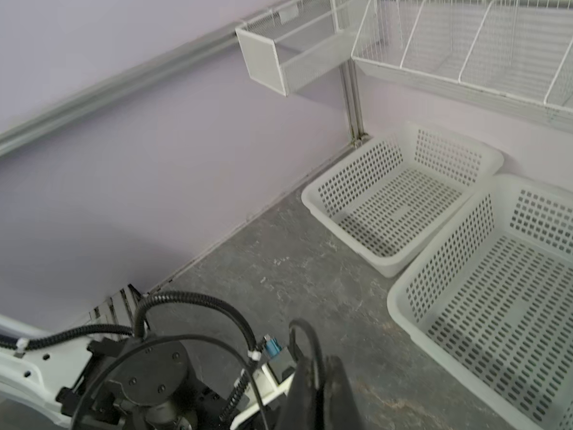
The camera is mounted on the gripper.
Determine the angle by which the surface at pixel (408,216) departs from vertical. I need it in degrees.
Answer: 89
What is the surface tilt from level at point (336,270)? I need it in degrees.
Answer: 0
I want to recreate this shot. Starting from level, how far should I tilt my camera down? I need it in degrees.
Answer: 42
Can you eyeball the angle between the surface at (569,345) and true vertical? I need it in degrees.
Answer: 89
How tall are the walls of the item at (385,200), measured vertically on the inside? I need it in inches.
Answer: 4
